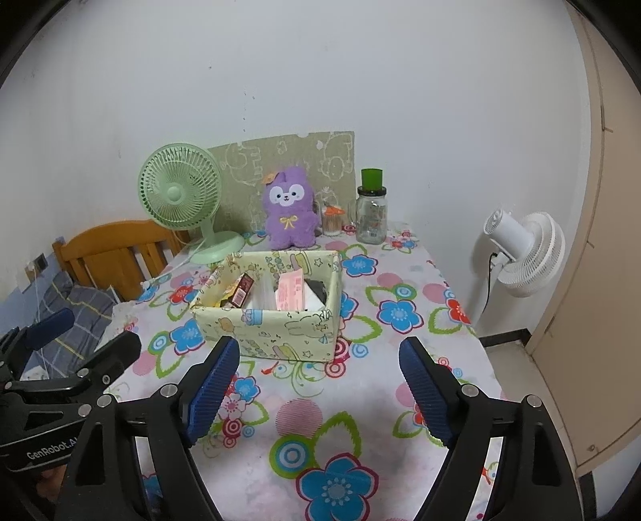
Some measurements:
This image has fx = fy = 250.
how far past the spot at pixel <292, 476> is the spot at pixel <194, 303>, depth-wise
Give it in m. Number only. 0.108
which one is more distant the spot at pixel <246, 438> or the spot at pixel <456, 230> spot at pixel <456, 230>
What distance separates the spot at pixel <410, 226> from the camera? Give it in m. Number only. 0.703
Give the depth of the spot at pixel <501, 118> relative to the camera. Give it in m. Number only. 0.504
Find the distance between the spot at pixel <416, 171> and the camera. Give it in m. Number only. 0.638
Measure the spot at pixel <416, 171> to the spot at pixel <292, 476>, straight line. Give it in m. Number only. 0.748
